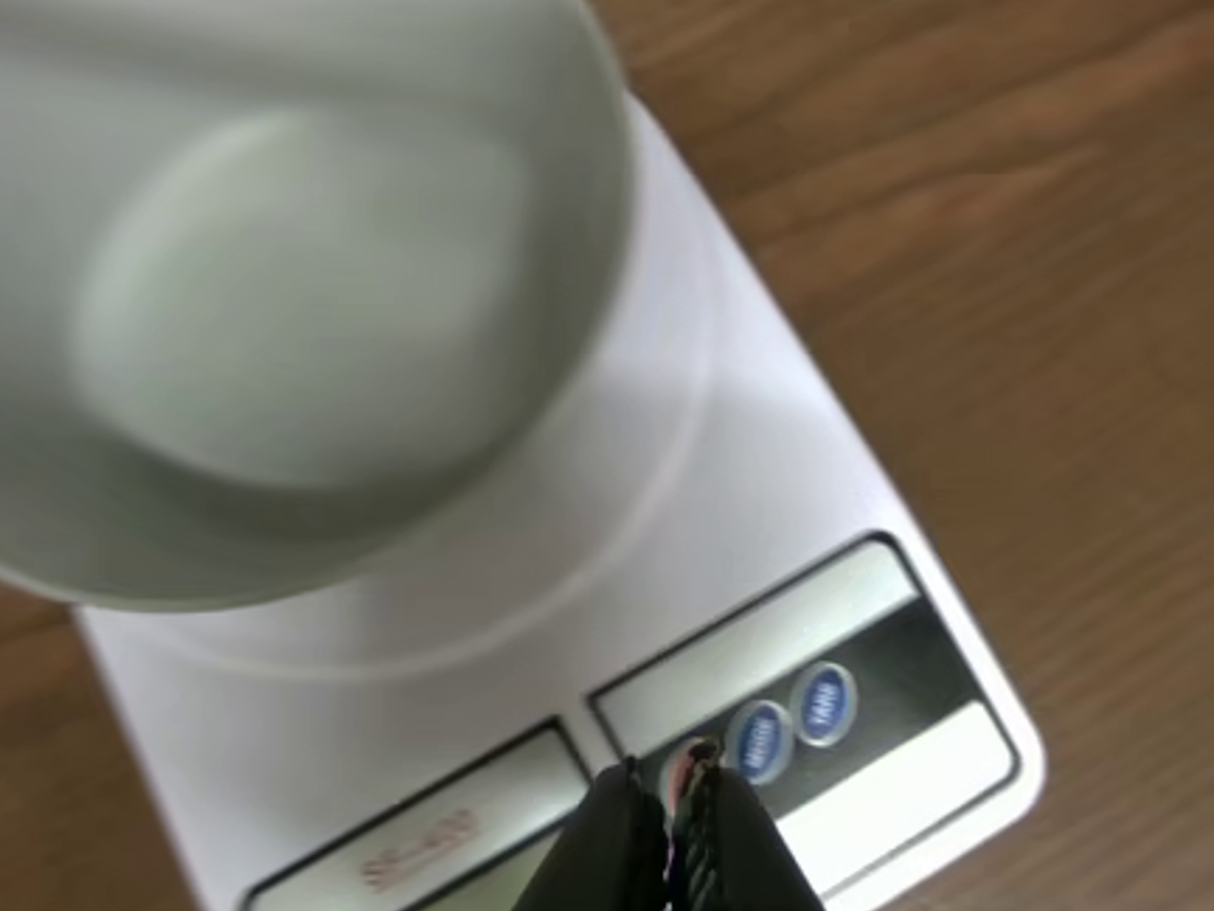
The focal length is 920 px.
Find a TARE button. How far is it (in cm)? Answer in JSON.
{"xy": [760, 738], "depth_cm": 17.5}
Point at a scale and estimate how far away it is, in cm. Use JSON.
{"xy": [673, 586], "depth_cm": 17.8}
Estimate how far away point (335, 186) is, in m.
0.176
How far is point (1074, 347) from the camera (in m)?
0.212
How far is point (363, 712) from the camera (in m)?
0.172
